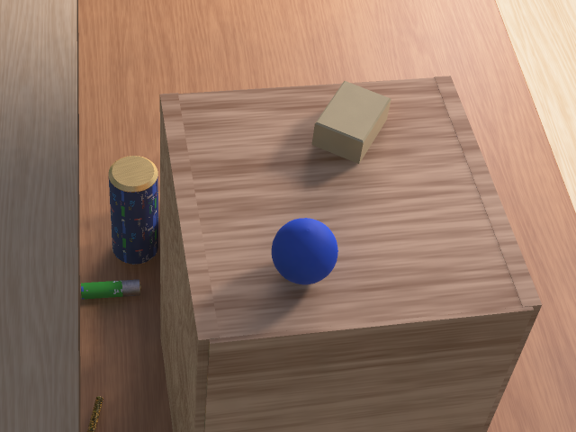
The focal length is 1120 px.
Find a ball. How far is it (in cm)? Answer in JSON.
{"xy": [304, 251], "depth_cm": 79.9}
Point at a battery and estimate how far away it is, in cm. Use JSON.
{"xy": [110, 289], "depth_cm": 124.5}
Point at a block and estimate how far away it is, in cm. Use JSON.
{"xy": [351, 121], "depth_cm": 91.2}
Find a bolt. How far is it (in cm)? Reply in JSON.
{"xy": [95, 414], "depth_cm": 114.8}
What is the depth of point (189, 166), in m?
0.902
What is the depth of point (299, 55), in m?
1.551
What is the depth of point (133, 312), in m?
1.247
